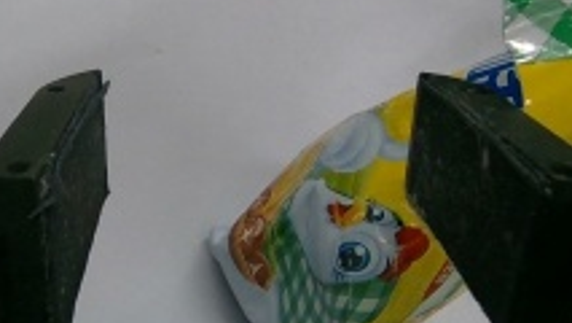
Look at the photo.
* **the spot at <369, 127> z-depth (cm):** 19
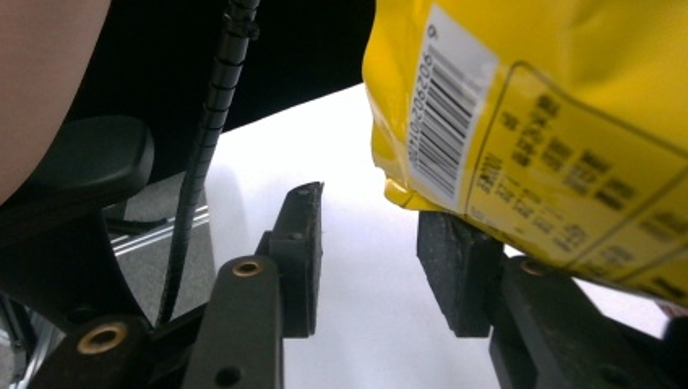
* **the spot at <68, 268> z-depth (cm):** 27
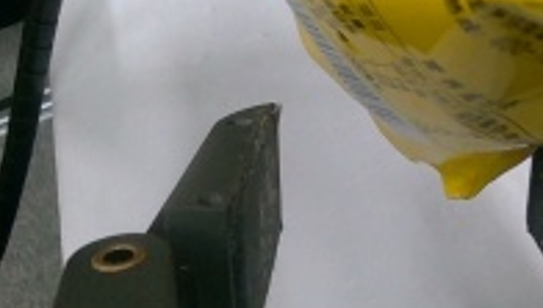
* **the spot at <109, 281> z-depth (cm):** 7
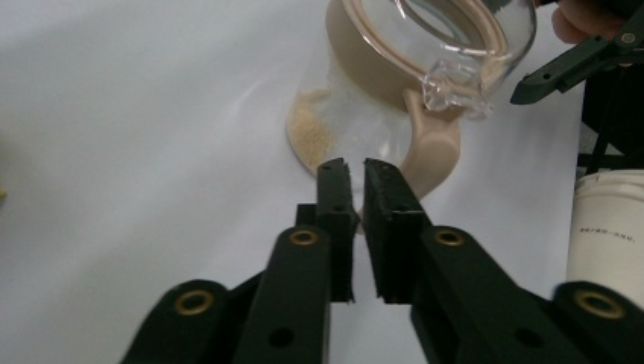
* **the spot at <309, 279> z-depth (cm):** 6
